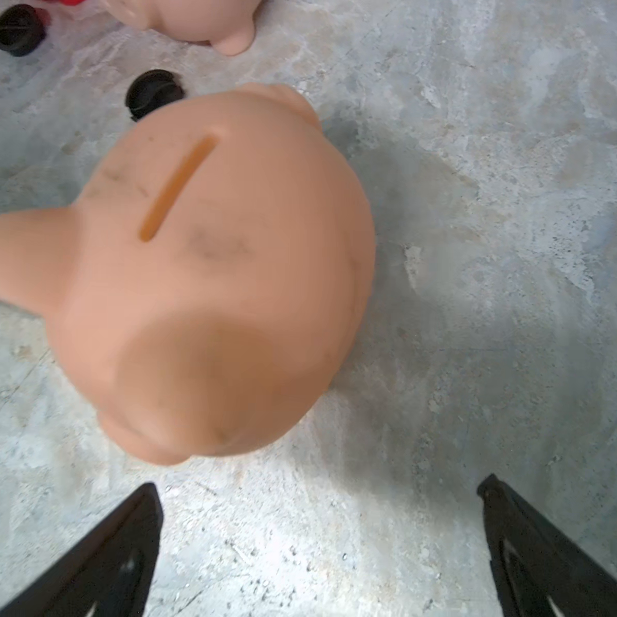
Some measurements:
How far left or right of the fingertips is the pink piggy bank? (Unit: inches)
2 inches to the left
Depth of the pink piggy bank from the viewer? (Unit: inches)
7 inches
